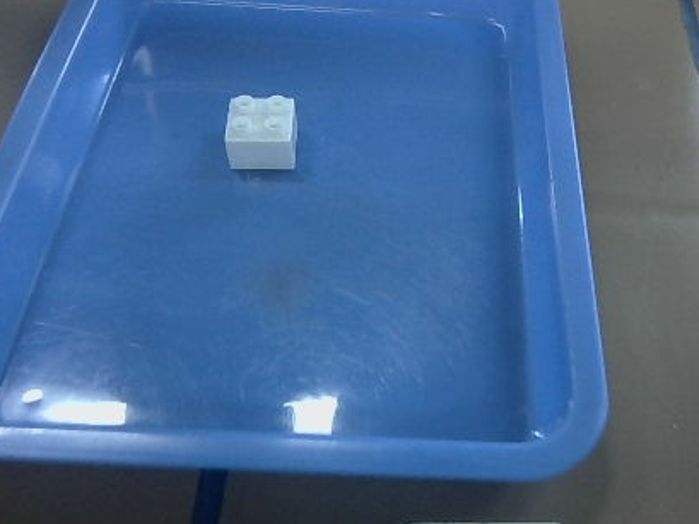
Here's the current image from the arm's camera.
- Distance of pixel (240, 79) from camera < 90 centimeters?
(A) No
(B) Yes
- (B) Yes
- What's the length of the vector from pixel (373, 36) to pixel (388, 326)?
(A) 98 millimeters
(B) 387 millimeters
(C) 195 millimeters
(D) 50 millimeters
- (C) 195 millimeters
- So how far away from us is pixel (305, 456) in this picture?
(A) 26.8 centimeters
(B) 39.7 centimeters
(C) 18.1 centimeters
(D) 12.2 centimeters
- (A) 26.8 centimeters
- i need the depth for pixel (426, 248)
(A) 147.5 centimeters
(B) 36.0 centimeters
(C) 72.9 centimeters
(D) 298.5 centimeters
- (B) 36.0 centimeters
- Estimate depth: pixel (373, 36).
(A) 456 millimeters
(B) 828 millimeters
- (A) 456 millimeters
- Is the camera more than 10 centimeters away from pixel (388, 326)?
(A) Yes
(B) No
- (A) Yes
